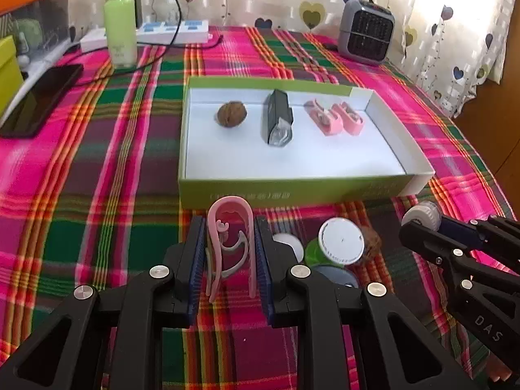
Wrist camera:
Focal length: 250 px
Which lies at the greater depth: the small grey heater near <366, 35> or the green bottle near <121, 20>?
small grey heater

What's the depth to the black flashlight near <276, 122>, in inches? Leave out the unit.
8.9

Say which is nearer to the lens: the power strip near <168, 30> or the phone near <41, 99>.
phone

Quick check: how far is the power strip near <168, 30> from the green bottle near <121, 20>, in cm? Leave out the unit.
13.2

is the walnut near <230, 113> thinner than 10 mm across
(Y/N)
N

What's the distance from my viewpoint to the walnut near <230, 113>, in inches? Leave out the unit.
9.6

